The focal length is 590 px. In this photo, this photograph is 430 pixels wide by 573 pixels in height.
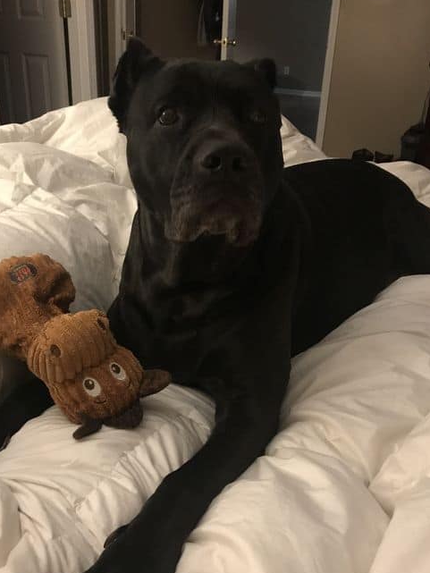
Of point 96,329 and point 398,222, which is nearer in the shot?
point 96,329

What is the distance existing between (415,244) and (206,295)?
775 mm

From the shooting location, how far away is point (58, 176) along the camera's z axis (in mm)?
1569

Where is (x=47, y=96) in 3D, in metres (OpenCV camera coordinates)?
(-1.14, -1.30, 4.01)

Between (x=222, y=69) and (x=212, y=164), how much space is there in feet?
0.80

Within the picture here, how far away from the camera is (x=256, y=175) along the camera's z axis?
0.99 metres

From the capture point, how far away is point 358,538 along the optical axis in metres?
0.70

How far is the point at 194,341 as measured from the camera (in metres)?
1.11

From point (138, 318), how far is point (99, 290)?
214 millimetres

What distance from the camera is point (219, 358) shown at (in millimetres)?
1086

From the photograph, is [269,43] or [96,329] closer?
[96,329]

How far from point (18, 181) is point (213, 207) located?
0.66 metres

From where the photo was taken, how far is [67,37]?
12.4 feet

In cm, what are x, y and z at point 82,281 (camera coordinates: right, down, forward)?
(-29, -1, 128)

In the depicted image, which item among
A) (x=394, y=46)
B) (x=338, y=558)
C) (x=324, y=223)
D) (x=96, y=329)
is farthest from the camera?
(x=394, y=46)

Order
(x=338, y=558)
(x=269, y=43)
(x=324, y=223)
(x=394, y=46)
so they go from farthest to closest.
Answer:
(x=269, y=43)
(x=394, y=46)
(x=324, y=223)
(x=338, y=558)

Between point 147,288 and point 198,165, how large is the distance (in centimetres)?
31

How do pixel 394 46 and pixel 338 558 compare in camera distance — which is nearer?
pixel 338 558

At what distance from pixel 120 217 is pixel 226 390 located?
2.34 ft

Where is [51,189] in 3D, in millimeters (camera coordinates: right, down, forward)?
(-428, -255, 1532)

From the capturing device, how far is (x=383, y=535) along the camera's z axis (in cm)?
72

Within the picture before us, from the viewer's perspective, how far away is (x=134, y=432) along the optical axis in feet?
2.94

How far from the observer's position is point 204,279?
111 cm
